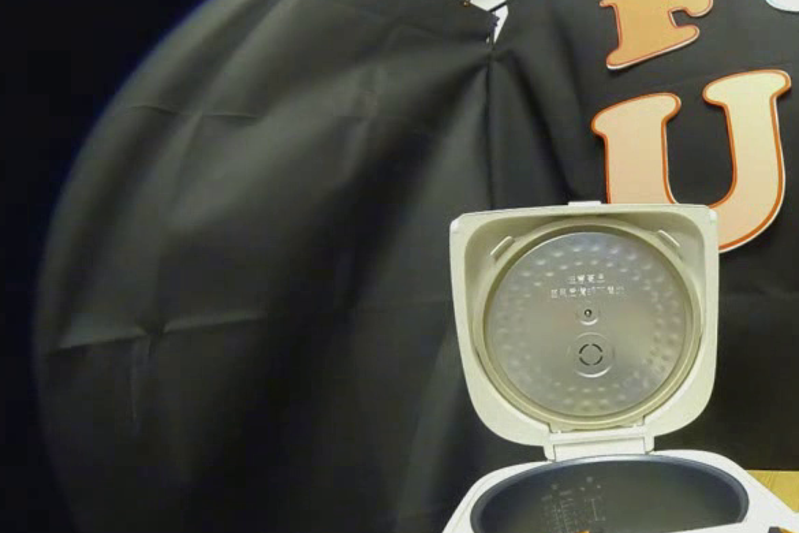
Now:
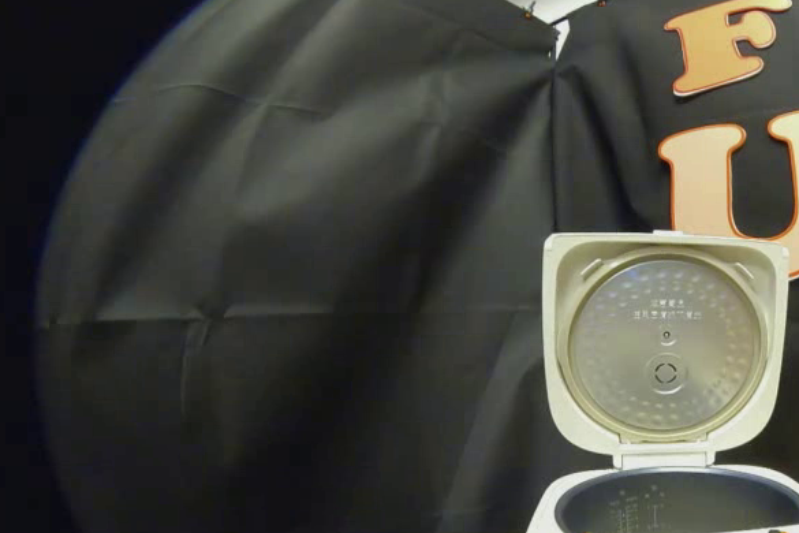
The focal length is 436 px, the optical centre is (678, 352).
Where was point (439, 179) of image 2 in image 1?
[370, 172]
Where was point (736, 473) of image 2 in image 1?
[674, 459]
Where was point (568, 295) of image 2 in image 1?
[480, 277]
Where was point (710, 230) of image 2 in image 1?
[640, 200]
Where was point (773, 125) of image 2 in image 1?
[709, 90]
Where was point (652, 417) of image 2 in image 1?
[580, 403]
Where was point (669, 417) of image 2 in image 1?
[599, 402]
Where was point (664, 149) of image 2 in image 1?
[597, 124]
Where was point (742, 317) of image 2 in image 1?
[670, 289]
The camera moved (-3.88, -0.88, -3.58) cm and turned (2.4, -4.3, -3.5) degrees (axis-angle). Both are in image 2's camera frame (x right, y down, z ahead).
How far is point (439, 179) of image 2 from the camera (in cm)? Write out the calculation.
In image 1: (370, 172)
Lens distortion: too large to triangulate
Depth by eye ≈ 66.2 cm
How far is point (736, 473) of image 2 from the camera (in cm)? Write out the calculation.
In image 1: (674, 459)
Lens distortion: too large to triangulate
Depth by eye ≈ 42.2 cm
